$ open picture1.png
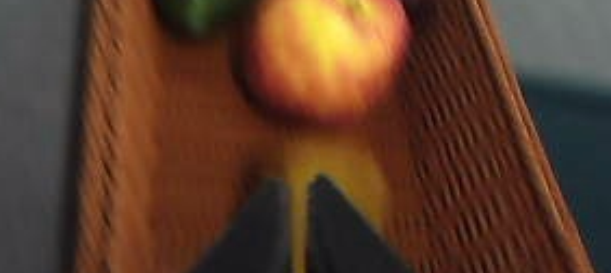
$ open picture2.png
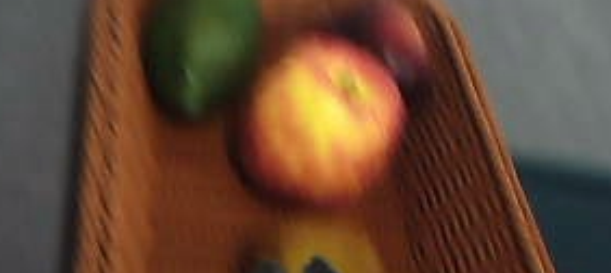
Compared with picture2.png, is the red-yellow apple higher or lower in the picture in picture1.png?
higher
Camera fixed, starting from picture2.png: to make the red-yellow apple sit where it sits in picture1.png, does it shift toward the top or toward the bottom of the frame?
toward the top
